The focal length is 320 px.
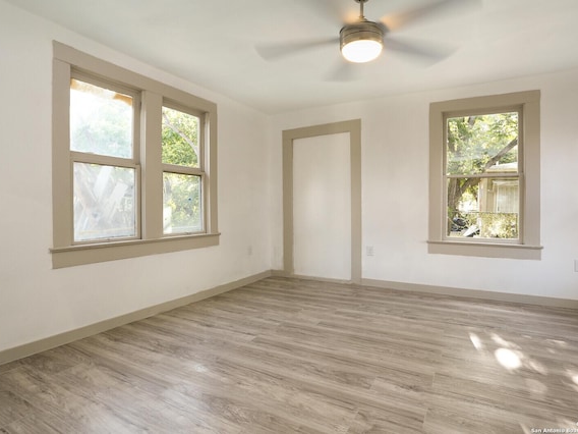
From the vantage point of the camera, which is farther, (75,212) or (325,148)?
(325,148)

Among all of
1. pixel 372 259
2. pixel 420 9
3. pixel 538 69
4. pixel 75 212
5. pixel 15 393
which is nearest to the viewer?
pixel 15 393

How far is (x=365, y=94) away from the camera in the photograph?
413 centimetres

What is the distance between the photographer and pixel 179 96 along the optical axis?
141 inches

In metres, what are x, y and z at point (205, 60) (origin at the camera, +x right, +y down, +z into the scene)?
(-0.83, -1.56, 3.18)

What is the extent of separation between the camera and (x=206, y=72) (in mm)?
3473

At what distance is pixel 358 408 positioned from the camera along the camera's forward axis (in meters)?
1.68

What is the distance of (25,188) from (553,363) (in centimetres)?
395

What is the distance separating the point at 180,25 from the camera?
8.41 ft

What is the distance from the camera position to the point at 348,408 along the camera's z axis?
1685 millimetres

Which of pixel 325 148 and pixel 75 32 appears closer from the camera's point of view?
pixel 75 32

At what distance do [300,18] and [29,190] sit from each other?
2.42m

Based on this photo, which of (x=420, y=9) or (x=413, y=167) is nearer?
(x=420, y=9)

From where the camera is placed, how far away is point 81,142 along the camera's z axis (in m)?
2.78

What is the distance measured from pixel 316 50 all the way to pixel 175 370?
286 centimetres

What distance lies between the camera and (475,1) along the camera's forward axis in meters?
2.21

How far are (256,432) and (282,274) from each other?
3542mm

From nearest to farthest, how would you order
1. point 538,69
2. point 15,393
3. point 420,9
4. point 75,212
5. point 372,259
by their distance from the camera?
point 15,393 < point 420,9 < point 75,212 < point 538,69 < point 372,259

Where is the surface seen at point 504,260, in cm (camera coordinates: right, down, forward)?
(250, 50, 364)

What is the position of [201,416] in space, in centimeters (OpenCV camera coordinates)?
(-45, 103, 164)

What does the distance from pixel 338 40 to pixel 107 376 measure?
10.1ft

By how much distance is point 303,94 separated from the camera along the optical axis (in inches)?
163

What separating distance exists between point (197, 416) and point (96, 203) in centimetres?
212
